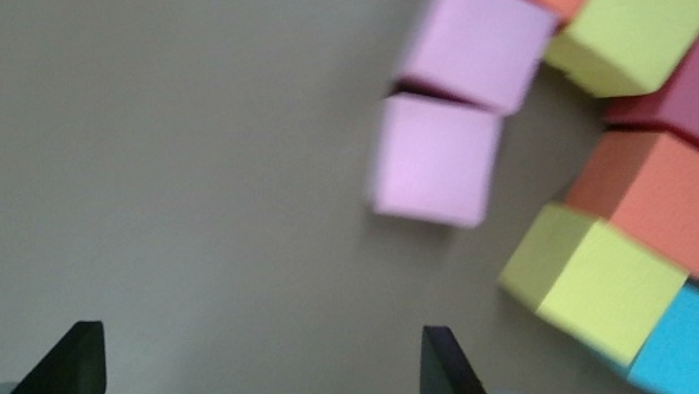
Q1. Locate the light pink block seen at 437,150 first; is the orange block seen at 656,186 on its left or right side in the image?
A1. right

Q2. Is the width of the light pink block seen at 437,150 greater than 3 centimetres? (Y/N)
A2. Y

